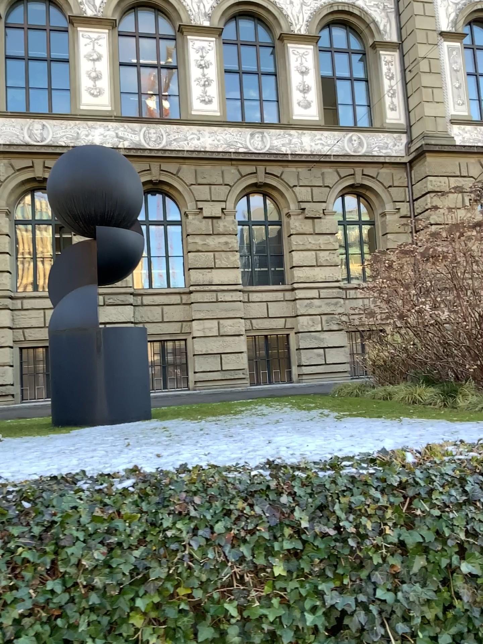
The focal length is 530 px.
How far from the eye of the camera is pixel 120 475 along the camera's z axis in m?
2.44

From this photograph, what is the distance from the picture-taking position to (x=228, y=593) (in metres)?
2.05

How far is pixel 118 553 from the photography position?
198 centimetres

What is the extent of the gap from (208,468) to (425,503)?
0.99 meters

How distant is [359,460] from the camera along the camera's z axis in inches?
104

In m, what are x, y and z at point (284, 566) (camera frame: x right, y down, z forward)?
(0.17, 0.98, 2.08)

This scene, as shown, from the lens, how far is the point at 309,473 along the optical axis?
2408 mm

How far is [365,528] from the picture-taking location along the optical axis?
2.22 metres

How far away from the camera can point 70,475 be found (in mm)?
2465

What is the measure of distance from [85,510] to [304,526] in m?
0.87

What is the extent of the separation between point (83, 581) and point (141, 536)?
247 mm

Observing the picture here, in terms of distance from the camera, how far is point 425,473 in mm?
2477

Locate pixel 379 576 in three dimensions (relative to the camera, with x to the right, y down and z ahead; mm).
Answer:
(560, 1048, 2141)

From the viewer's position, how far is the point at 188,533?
2070mm

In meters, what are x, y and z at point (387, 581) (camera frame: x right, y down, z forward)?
(0.59, 1.07, 2.14)
